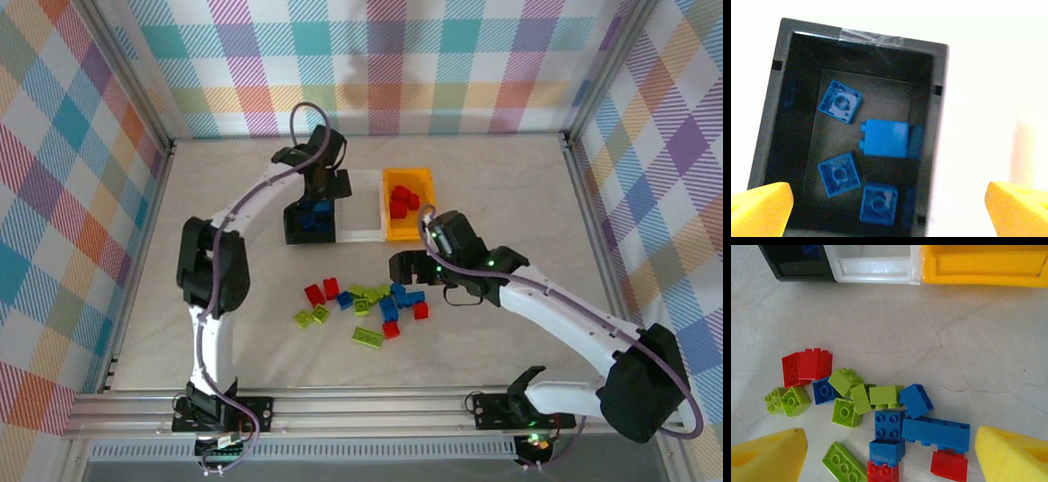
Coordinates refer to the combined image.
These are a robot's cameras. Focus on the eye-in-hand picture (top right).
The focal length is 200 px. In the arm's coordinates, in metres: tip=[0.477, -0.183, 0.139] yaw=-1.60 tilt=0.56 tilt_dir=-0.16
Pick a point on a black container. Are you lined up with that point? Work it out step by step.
Black container: pixel (768, 124)
Going straight down, the gripper lands at: (878, 163)
Error right in the image ≈ -0.076 m
Error up in the image ≈ 0.035 m
Image right, in the arm's axes = (cos(yaw), sin(yaw)) = (cos(-1.60), sin(-1.60)) = (-0.029, -1.000)
Image up, in the arm's axes = (-sin(yaw), cos(yaw)) = (1.000, -0.029)
Move = error right × image right + error up × image up = -0.076 × (-0.029, -1.000) + 0.035 × (1.000, -0.029) = (0.037, 0.075) m
Goal = tip + move = (0.477, -0.183) + (0.037, 0.075) = (0.514, -0.108) m
Length of the move = √(0.037² + 0.075²) = 0.084 m
Lined up (within 0.02 m)? 0.084 ≥ 0.02, so no
